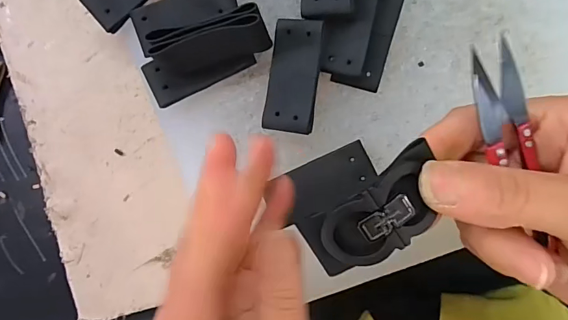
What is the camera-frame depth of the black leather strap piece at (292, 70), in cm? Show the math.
Opposite edges: (301, 19), (286, 132)
Real size across the view ≈ 6.2 cm
Apparent size = √((301 − 286)² + (132 − 19)²) = 114 px
Focal length ≈ 410 px
Depth = focal length × real size / apparent size = 410 × 6.2 / 114 = 22.3 cm
